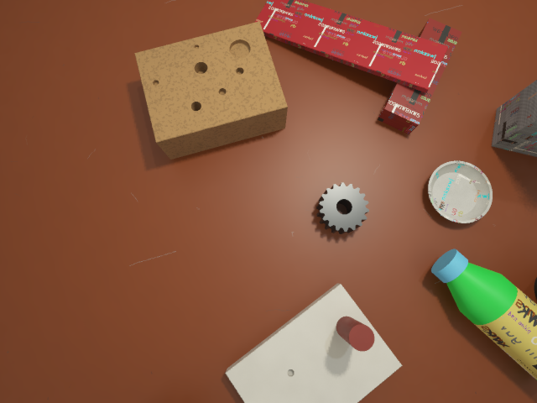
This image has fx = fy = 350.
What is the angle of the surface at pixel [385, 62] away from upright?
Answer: about 82 degrees
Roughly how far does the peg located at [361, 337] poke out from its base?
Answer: about 52 millimeters
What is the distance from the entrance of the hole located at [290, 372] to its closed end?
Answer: about 4 millimeters
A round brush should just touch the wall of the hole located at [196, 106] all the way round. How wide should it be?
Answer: about 10 millimeters
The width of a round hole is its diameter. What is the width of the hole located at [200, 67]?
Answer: about 13 millimeters
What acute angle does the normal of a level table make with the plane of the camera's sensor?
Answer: about 78 degrees
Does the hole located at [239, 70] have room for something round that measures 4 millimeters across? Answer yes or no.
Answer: yes
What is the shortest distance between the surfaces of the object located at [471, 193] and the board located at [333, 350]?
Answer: about 120 millimeters
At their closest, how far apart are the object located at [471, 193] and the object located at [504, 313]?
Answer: about 30 millimeters
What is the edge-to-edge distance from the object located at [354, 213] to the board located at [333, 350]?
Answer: about 48 millimeters
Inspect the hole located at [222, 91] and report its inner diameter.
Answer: about 7 millimeters
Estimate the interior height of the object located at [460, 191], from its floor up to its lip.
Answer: about 10 millimeters
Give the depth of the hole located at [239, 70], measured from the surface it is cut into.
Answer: about 7 millimeters
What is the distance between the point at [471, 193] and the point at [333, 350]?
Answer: about 210 millimeters
